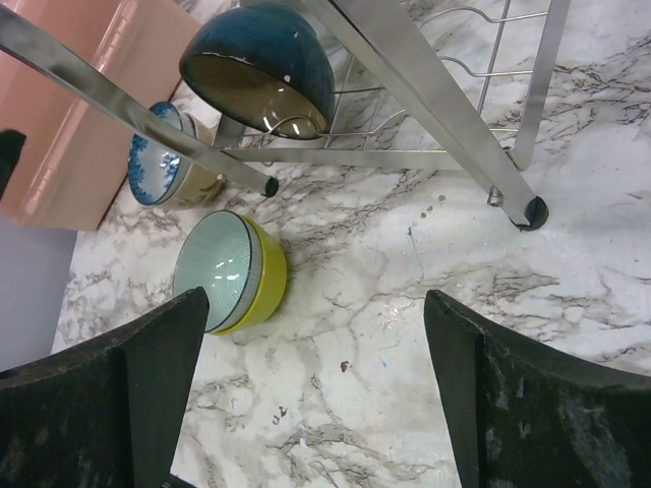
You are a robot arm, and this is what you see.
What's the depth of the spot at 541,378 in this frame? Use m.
0.067 meters

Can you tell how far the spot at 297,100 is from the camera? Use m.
0.330 meters

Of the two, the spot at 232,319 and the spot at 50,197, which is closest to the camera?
the spot at 232,319

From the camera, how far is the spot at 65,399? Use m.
0.071 meters

